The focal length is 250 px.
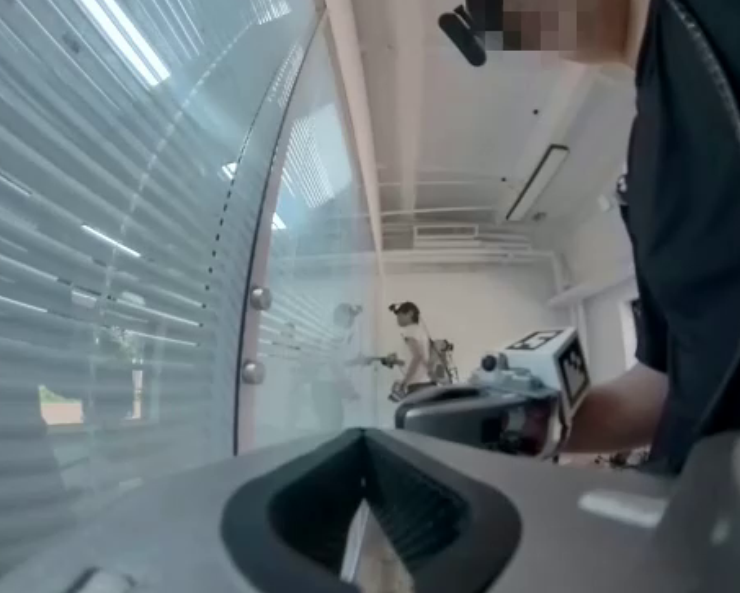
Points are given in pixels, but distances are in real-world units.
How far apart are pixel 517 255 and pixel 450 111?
2.281 metres

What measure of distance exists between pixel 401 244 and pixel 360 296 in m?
2.575

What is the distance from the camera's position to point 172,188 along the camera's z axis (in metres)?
0.195

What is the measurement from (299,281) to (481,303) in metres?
3.555

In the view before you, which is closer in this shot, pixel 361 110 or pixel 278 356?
pixel 278 356

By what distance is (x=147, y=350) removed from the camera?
0.544ft

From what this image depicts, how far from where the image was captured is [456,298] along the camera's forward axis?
3631 millimetres

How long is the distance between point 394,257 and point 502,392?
351.9cm

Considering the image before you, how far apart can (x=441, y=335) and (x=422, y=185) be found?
211.7 cm

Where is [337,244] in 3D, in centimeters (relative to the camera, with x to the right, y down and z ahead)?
(-12.4, -20.2, 92.8)

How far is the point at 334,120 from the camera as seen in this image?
2.896 ft

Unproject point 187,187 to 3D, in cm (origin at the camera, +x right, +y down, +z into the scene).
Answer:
(-19.6, -12.2, 21.5)

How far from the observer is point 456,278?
3735 millimetres

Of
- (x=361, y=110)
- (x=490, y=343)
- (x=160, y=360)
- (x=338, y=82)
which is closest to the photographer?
(x=160, y=360)

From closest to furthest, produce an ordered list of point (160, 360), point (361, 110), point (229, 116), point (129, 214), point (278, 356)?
point (129, 214) < point (160, 360) < point (229, 116) < point (278, 356) < point (361, 110)

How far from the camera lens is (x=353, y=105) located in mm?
1267

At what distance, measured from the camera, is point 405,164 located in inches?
113.87

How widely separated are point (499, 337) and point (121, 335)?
12.775 ft

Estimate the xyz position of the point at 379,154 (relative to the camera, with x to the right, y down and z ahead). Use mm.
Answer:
(140, -1742, 2804)

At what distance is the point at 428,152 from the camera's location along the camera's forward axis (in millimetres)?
2723

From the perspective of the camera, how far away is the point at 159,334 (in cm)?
18.0

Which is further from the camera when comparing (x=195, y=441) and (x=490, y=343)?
(x=490, y=343)

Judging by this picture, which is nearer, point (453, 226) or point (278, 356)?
point (278, 356)
